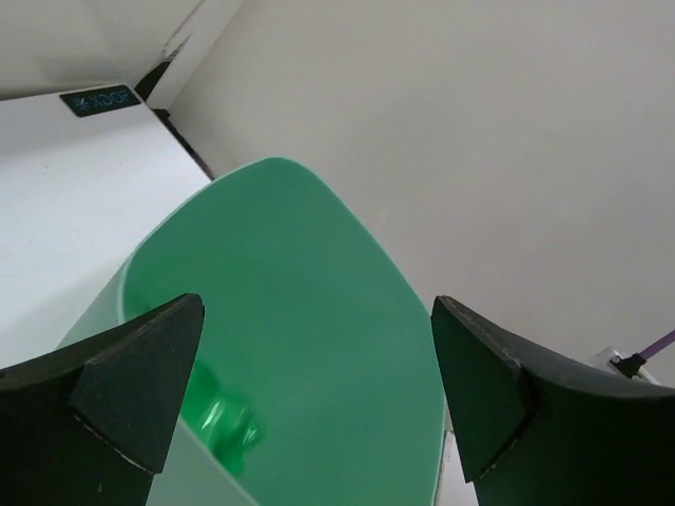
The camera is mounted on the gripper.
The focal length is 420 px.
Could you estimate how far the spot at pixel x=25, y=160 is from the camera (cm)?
42.2
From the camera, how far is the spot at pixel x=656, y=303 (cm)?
52.0
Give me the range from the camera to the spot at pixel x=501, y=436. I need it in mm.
88
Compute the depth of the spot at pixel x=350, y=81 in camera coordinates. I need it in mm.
538
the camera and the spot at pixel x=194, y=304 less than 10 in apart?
yes
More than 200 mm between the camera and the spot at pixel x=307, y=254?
yes
